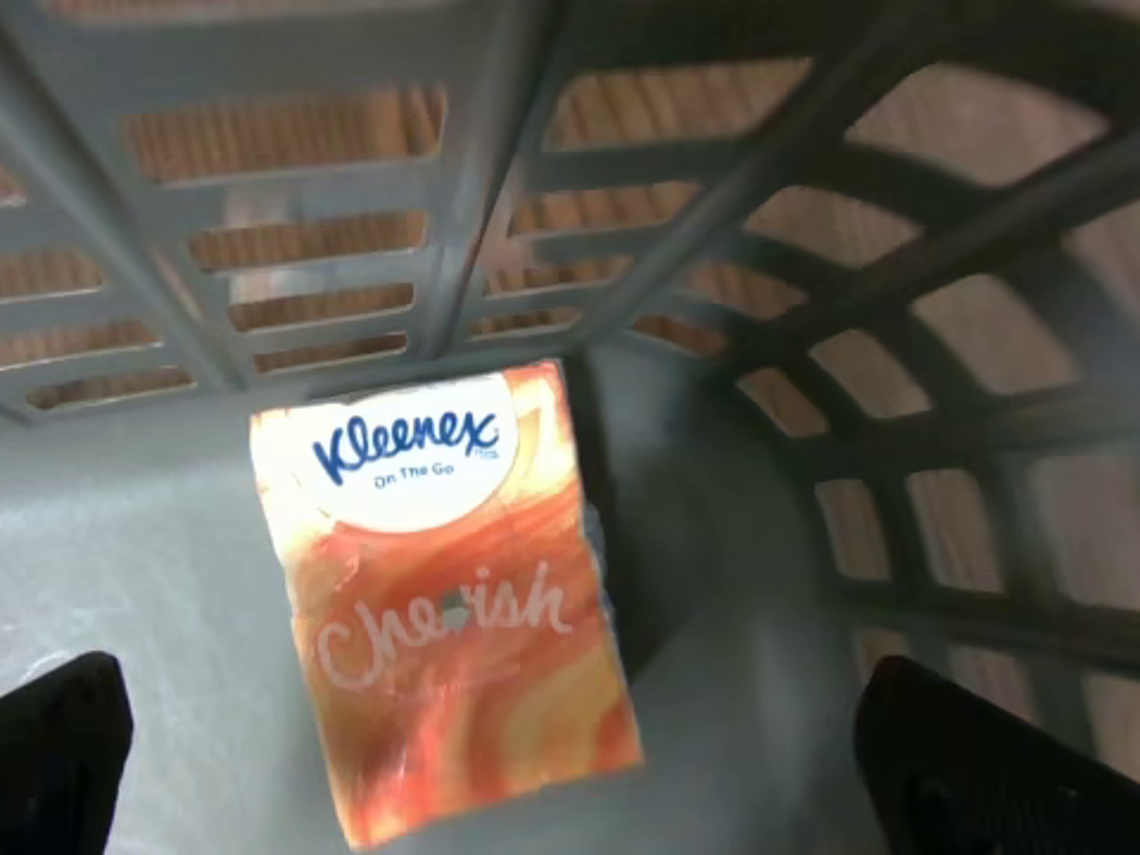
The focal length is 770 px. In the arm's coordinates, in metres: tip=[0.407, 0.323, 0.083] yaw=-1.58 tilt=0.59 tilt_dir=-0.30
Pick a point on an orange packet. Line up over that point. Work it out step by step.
Orange packet: pixel (416, 478)
Spot straight below the gripper: (443, 653)
Offset right in the picture ≈ -0.005 m
Offset up in the picture ≈ 0.029 m
Picture right, in the arm's axes = (cos(yaw), sin(yaw)) = (cos(-1.58), sin(-1.58)) = (-0.009, -1.000)
Picture up, in the arm's axes = (-sin(yaw), cos(yaw)) = (1.000, -0.009)
Move = offset right * picture right + offset up * picture up = -0.005 * (-0.009, -1.000) + 0.029 * (1.000, -0.009) = (0.029, 0.005) m
Goal = tip + move = (0.407, 0.323) + (0.029, 0.005) = (0.436, 0.328) m
Length of the move = sqrt(0.029^2 + 0.005^2) = 0.029 m
Lined up before the move (within 0.02 m)? 0.029 >= 0.02, so no
